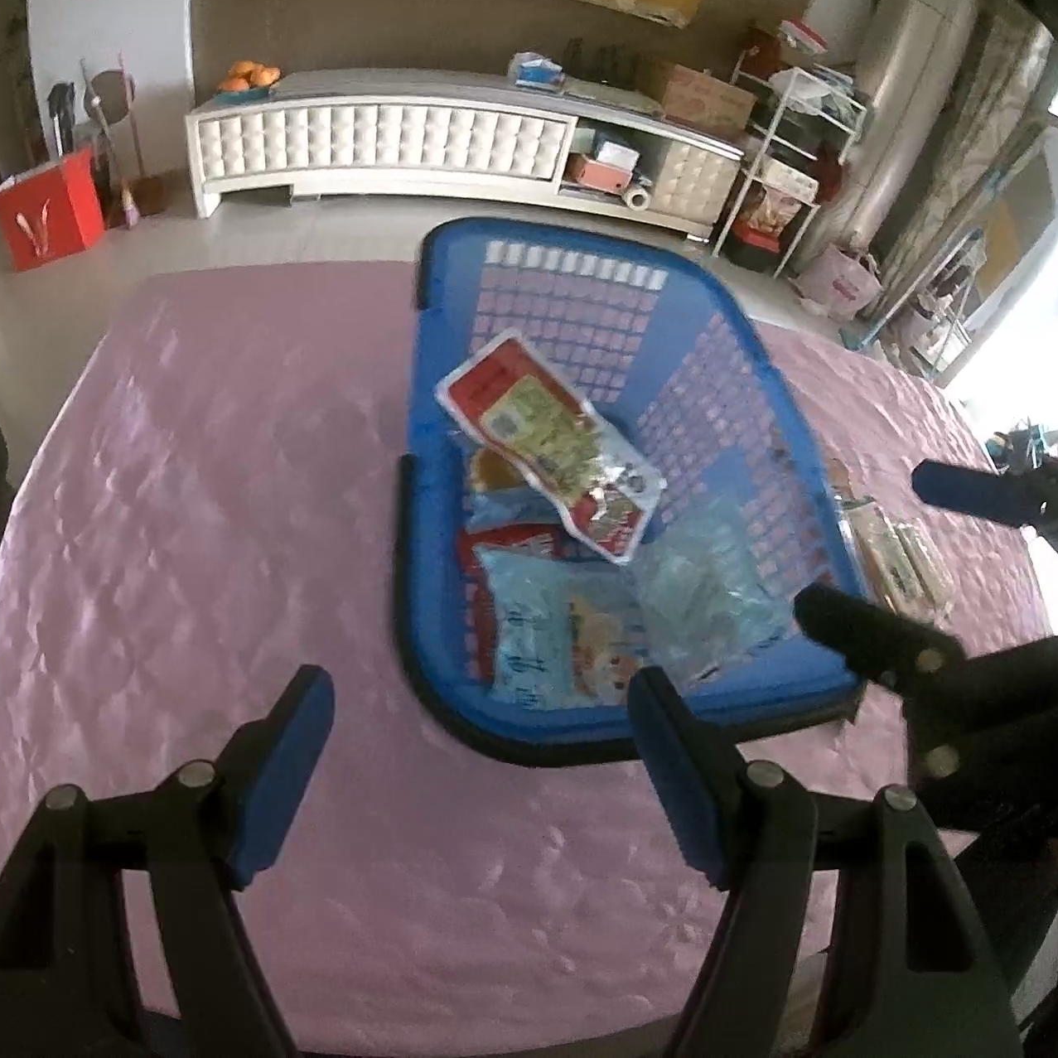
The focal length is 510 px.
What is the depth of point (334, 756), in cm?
21.8
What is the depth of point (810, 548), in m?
0.18
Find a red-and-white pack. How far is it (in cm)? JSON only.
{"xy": [545, 437], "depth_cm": 28.0}
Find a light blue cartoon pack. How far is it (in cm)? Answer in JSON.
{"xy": [545, 636], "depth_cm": 22.0}
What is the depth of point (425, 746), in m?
0.23
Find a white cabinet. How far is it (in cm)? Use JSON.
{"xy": [388, 147], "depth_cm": 112.2}
